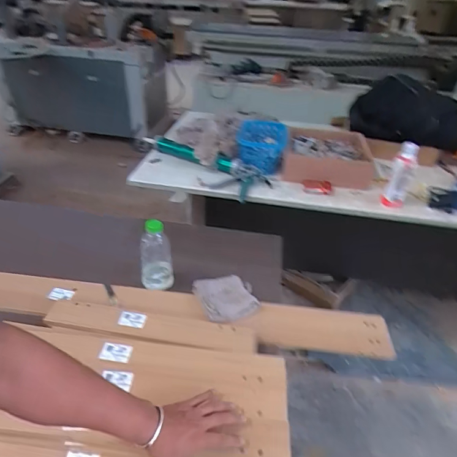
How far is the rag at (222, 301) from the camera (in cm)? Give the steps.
Edge pixels: (197, 298), (257, 299)
True size ≈ 16.9 cm
Size in the image = √((257 − 197)² + (299 − 298)²) = 60 px
Focal length ≈ 350 px
Distance = focal length × true size / size in the image = 350 × 16.9 / 60 = 98.6 cm
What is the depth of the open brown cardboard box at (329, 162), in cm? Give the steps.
Edge pixels: (284, 154), (375, 165)
True size ≈ 34.4 cm
Size in the image = √((375 − 284)² + (165 − 154)²) = 92 px
Distance = focal length × true size / size in the image = 350 × 34.4 / 92 = 130.9 cm
